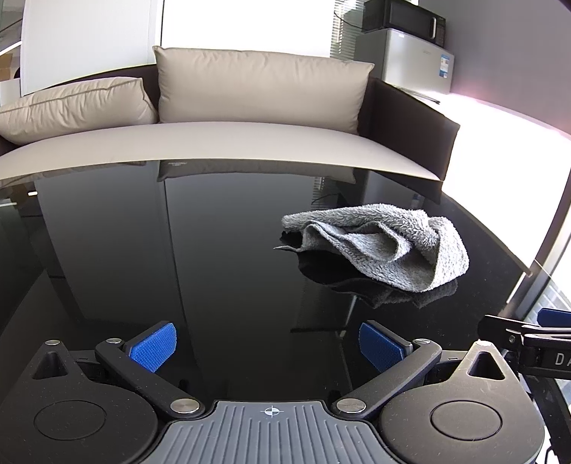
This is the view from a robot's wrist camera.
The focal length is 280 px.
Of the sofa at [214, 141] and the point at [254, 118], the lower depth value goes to the sofa at [214, 141].
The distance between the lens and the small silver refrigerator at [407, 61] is 124.9 cm.
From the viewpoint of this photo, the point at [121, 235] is 27.8 cm away.
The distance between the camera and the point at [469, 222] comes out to 41.3 cm.
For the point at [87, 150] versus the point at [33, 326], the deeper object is the point at [87, 150].
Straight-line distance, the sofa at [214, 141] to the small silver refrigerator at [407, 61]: 119.5 cm.
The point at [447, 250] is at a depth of 25.1 cm.
